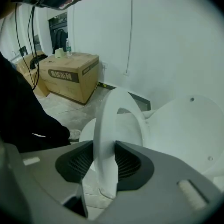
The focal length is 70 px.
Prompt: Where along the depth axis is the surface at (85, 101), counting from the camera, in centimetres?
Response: 83.3 centimetres.

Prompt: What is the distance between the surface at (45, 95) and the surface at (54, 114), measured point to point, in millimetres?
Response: Close to 425 millimetres.

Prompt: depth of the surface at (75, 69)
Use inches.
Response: Looks like 16.8 inches.

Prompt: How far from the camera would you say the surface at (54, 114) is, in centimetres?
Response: Around 70.5 centimetres.

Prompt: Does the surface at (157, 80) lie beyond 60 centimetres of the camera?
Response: yes

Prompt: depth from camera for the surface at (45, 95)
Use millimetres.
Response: Approximately 751 millimetres.

